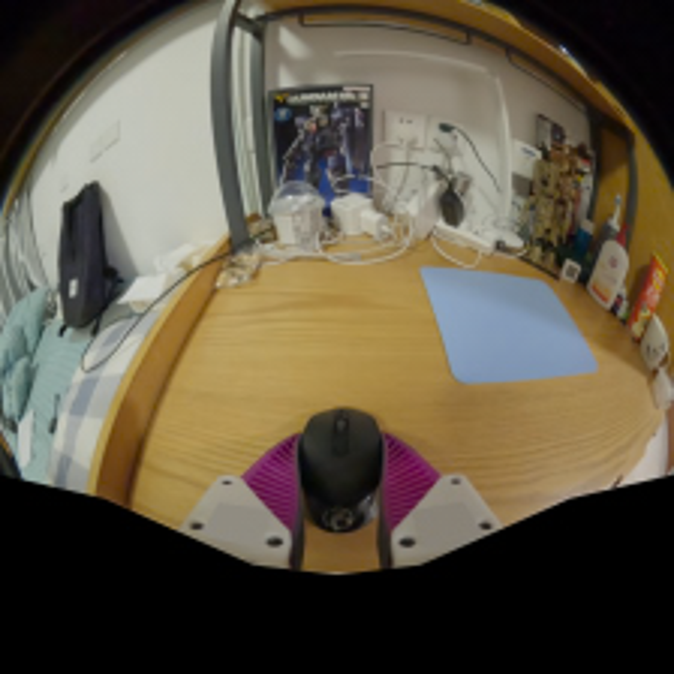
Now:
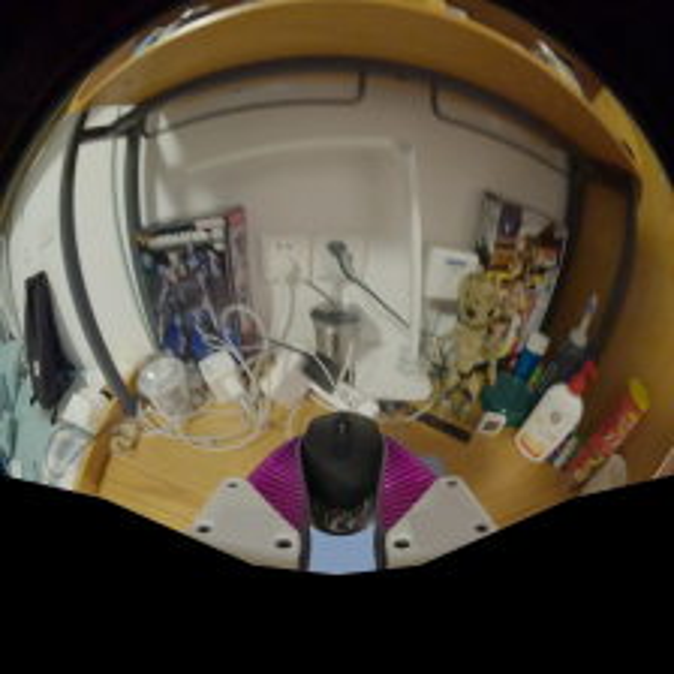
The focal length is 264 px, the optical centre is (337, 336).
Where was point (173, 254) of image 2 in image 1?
[316, 108]
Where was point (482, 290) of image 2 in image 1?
[551, 167]
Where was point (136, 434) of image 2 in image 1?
[259, 263]
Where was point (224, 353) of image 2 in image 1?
[354, 194]
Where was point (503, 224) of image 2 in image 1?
[554, 134]
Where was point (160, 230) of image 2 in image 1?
[305, 89]
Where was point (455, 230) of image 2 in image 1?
[523, 134]
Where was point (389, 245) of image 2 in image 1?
[481, 133]
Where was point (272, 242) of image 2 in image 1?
[396, 116]
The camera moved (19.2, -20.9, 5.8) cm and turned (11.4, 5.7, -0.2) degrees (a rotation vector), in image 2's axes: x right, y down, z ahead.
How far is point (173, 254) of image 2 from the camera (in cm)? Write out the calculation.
Same point in image 1: (316, 108)
Lens distortion: too large to triangulate
Depth ≈ 35.2 cm
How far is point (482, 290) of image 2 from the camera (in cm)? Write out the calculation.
Same point in image 1: (551, 167)
Lens distortion: too large to triangulate
Depth ≈ 34.8 cm
